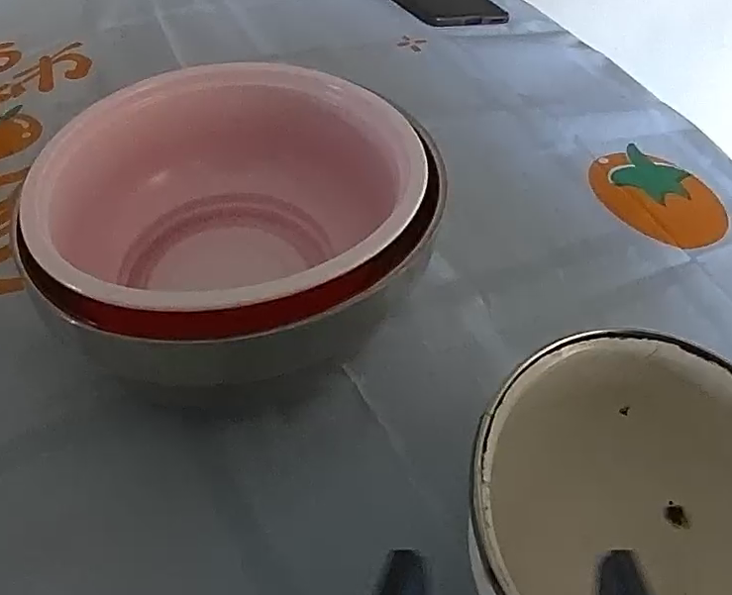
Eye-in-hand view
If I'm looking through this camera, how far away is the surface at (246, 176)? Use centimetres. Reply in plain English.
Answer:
From the lens, the surface at (246, 176) is about 21.4 centimetres away.
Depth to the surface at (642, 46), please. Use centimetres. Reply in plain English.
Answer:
From the viewpoint of this photo, the surface at (642, 46) is 157.1 centimetres away.
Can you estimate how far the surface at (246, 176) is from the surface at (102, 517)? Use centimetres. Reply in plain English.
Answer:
From the surface at (102, 517) to the surface at (246, 176) it is 12.2 centimetres.
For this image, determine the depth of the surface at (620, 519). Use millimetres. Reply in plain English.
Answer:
The depth of the surface at (620, 519) is 160 millimetres.
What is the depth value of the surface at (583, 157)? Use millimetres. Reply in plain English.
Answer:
The estimated depth of the surface at (583, 157) from the camera is 306 millimetres.
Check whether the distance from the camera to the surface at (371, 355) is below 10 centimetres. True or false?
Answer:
false
